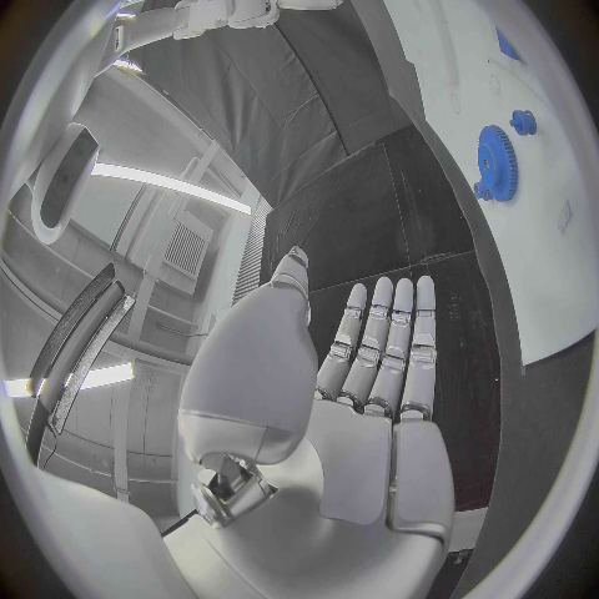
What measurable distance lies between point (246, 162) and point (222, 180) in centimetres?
156.4

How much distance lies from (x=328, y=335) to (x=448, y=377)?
502mm

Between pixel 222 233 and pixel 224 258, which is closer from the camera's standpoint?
pixel 224 258

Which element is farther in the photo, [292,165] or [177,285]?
[177,285]

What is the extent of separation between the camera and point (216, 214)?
7.411ft

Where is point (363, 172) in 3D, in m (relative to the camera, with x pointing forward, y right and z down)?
(0.843, 0.349, -0.588)

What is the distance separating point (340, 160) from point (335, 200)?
12.86 inches

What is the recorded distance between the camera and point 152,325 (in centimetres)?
149.7

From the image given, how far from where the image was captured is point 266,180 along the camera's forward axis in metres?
1.246

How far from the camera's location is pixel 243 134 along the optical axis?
3.059 ft

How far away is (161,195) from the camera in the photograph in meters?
1.532

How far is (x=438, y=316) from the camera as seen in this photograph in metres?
0.504

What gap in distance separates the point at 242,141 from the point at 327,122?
602mm

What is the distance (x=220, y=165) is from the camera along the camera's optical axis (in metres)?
2.203

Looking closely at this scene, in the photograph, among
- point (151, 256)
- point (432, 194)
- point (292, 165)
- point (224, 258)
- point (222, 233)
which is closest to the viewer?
point (432, 194)

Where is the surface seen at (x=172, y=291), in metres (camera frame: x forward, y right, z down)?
(1.733, -1.593, -0.089)

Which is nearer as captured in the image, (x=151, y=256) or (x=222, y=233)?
(x=151, y=256)

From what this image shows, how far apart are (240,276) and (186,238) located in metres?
0.991

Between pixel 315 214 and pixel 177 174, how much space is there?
7.139 ft

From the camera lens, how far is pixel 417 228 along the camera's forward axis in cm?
61.1

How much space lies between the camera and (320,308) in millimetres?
816

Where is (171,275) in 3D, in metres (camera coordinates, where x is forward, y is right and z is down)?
(1.600, -1.498, -0.231)

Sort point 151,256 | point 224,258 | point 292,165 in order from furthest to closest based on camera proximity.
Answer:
point 224,258 → point 151,256 → point 292,165
